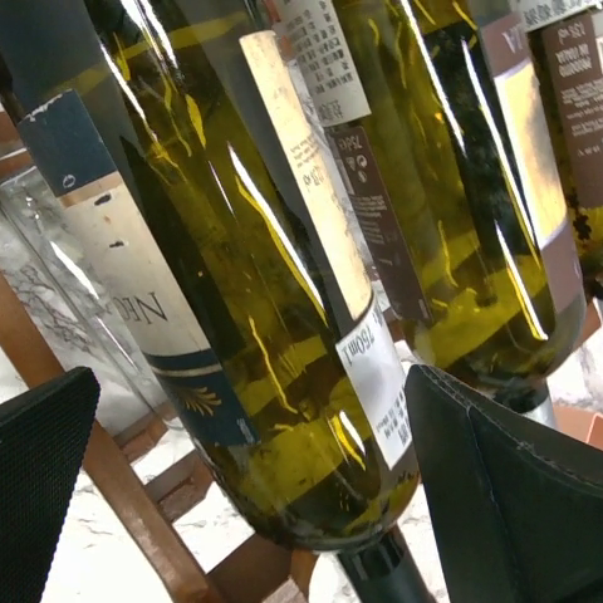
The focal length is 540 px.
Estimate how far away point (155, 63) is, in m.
0.12
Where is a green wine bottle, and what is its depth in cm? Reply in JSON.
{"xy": [155, 106], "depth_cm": 12.3}
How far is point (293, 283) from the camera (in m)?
0.14
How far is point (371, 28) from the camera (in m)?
0.16
